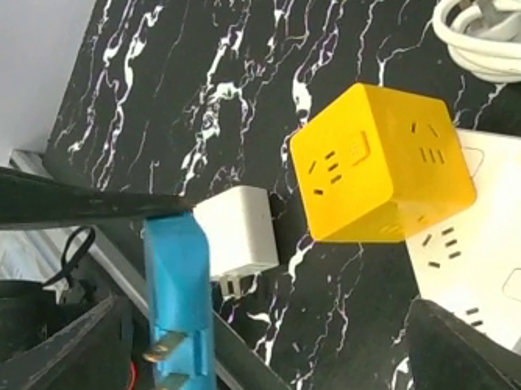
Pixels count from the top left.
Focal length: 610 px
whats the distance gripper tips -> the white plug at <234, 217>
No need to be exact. I'd put it at 274mm.
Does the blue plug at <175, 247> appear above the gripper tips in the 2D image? Yes.
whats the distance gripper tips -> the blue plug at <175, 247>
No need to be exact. I'd put it at 43mm.
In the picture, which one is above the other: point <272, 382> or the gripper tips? In the picture, the gripper tips are above point <272, 382>.
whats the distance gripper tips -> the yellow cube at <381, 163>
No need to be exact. I'd put it at 136mm.
